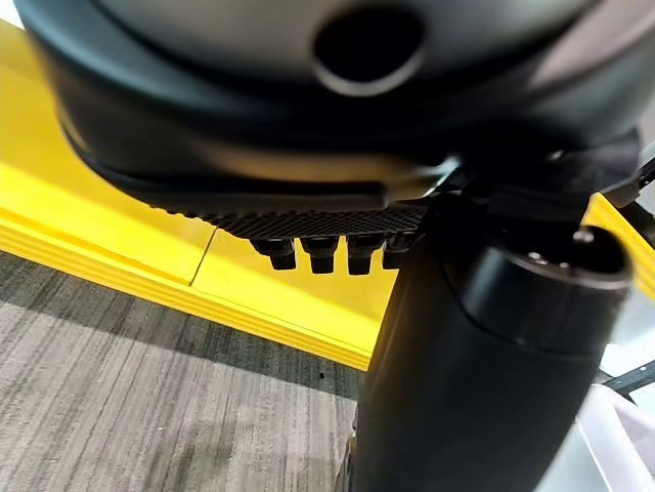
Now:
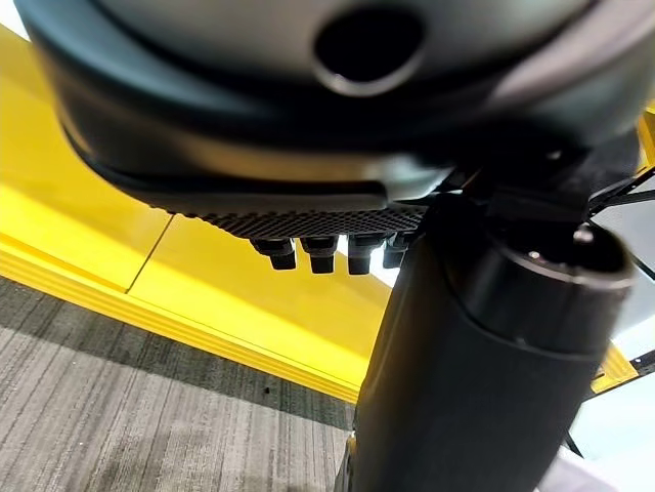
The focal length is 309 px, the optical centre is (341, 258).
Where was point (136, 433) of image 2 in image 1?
[207, 417]
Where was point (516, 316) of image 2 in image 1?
on the gripper
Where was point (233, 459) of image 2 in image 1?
[297, 441]
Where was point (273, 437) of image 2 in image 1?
[332, 420]
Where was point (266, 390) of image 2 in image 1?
[321, 375]
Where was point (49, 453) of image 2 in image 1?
[133, 438]
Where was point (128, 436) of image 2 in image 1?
[200, 420]
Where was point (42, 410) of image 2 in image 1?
[123, 399]
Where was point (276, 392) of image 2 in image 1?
[331, 376]
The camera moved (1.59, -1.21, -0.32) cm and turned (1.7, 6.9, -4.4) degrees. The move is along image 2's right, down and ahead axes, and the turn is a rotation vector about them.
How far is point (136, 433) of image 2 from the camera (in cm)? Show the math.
In image 1: (207, 417)
Lens distortion: small
With the camera's turn undone = (207, 417) rotated by (-1.7, -6.9, 4.4) degrees = (144, 427)
Parallax in x = 144 - 136 = 8 px, too small to triangulate
Estimated depth: about 48.0 cm
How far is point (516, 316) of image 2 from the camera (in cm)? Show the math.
In image 1: it moves with the camera, so can't triangulate
Estimated depth: about 5.7 cm
